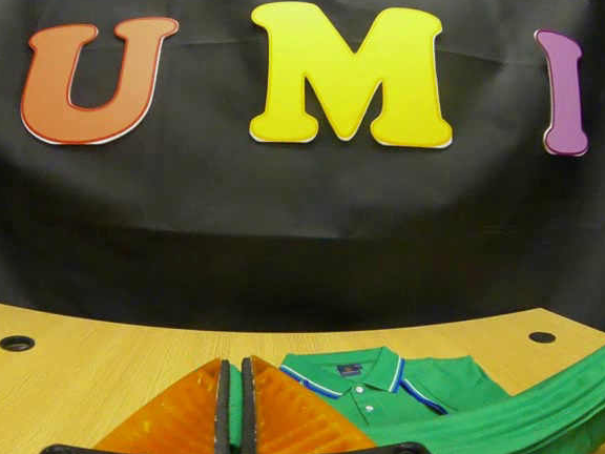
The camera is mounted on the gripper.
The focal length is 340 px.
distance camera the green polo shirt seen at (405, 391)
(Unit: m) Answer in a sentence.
In camera coordinates, the green polo shirt seen at (405, 391) has a depth of 0.329 meters.

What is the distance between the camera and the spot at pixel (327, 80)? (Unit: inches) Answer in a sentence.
Looking through the camera, the spot at pixel (327, 80) is about 18.2 inches away.

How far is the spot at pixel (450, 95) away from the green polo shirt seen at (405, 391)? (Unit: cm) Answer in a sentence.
The direct distance between the spot at pixel (450, 95) and the green polo shirt seen at (405, 391) works out to 48.9 centimeters.

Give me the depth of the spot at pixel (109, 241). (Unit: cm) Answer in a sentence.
The camera is separated from the spot at pixel (109, 241) by 45.2 centimeters.

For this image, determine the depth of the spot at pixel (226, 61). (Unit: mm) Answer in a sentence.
The camera sees the spot at pixel (226, 61) at a depth of 449 millimeters.

